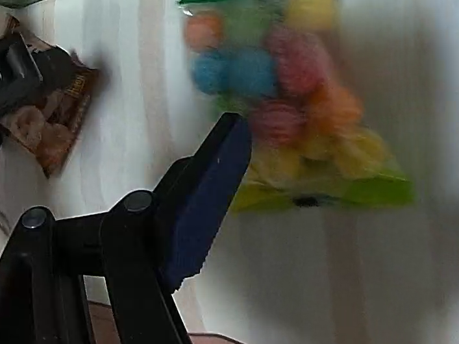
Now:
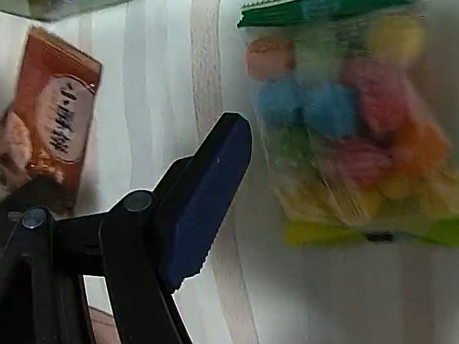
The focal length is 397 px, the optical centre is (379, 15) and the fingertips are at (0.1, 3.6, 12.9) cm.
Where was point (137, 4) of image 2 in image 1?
out of view
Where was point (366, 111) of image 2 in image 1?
[282, 73]
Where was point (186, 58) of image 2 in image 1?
[137, 35]
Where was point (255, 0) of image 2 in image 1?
out of view
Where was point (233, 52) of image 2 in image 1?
[180, 27]
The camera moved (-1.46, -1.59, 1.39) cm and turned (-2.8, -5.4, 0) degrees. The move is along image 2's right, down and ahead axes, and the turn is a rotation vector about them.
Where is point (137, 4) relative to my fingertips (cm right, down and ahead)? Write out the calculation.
Match in image 1: out of view, so can't triangulate
Depth ≈ 15.9 cm
Right of the camera ≈ -11.2 cm
Down from the camera ≈ -0.5 cm
Offset = (right, down, depth) − fingertips = (-11.2, -0.5, 15.9) − (0.1, 3.6, 12.9) = (-11.3, -4.1, 3.0) cm
Between the fingers? no
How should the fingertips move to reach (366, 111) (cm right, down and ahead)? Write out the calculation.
Match in image 1: (282, 73)
Lens distortion: small
Without the rotation = (282, 73) rotated by (2.8, 5.4, 0) degrees = (321, 52)
Shift in y = 52 − 111 = -59 px
Pixels from centre = 52 − 15 = 37 px
Depth = (focal length × move down − pixels from centre × move ahead) / shift = (397 × (-1.59) − 37 × 1.39) / (-59) = (-631.23 − 51.43) / (-59) = -682.66 / (-59) = 11.6 cm
Right of the camera = (x − centre x) × depth / focal length = (366 − 379) × 11.6 / 397 = -0.4 cm
Down from the camera = (y − centre y) × depth / focal length = (111 − 15) × 11.6 / 397 = 2.8 cm
Offset = (right, down, depth) − fingertips = (-0.4, 2.8, 11.6) − (0.1, 3.6, 12.9) = (-0.5, -0.8, -1.3) cm
Between the fingers? maybe
